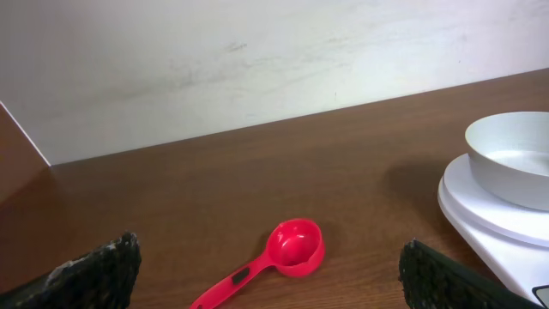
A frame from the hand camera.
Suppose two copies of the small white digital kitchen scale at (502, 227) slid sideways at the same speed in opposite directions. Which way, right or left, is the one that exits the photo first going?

Right.

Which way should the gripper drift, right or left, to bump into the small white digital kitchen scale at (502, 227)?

Right.

